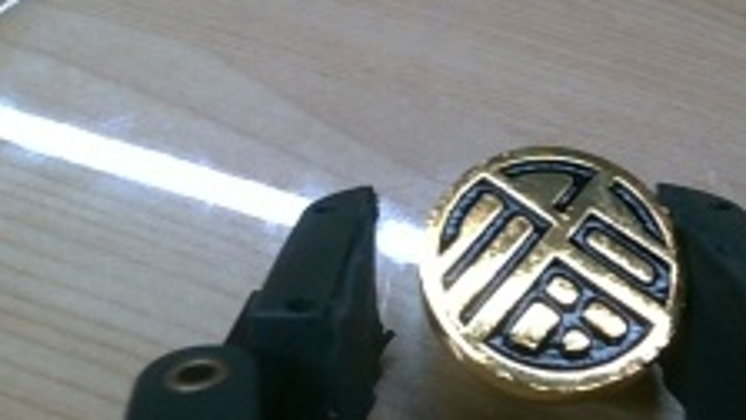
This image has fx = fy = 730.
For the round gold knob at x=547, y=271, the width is 1 inch.
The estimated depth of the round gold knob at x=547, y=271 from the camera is 4 inches.
